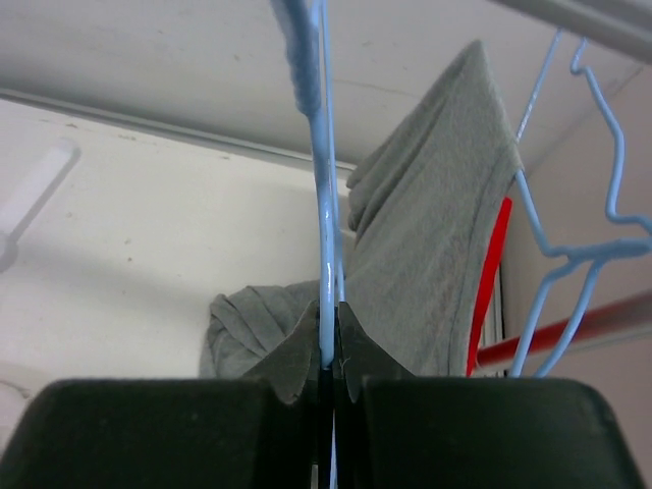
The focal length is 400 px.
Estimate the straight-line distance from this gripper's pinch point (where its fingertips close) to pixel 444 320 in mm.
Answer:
133

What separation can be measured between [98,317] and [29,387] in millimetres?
106

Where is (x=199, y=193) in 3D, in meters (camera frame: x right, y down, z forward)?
(-0.202, -0.083, 0.613)

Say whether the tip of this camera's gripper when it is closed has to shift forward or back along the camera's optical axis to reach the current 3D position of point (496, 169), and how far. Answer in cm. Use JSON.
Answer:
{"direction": "forward", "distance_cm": 9.3}

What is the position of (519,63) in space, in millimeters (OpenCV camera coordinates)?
(247, -241, 520)

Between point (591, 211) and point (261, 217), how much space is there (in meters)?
0.483

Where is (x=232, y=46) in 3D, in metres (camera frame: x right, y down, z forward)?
(-0.132, -0.270, 0.535)

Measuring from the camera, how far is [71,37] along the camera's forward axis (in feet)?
1.807

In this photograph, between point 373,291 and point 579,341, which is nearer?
point 579,341

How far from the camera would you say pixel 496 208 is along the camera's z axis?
23.5 centimetres

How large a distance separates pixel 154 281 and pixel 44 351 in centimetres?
15.2

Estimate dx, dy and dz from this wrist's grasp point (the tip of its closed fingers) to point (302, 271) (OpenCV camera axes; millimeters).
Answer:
(-41, 13, 452)

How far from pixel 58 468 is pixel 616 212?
2.115 feet

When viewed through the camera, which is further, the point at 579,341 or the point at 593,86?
the point at 593,86

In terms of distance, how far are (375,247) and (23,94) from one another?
617 mm

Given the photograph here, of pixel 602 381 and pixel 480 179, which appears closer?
pixel 480 179

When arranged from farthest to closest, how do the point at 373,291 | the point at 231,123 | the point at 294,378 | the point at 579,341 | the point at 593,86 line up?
the point at 231,123 → the point at 593,86 → the point at 373,291 → the point at 579,341 → the point at 294,378

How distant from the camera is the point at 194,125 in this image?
0.683 meters

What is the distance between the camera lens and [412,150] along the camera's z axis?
385 mm

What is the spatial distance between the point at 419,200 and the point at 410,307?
3.68 inches

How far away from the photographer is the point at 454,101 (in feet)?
1.004

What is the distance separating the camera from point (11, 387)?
1.555ft

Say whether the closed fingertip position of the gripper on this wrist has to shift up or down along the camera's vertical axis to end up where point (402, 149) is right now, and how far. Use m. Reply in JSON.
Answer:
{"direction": "up", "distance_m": 0.124}

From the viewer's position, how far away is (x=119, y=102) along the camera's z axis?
2.139 ft

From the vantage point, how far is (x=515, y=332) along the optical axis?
68.2 centimetres

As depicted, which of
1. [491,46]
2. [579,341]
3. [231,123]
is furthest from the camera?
[231,123]

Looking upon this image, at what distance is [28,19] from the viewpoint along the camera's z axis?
0.535 metres
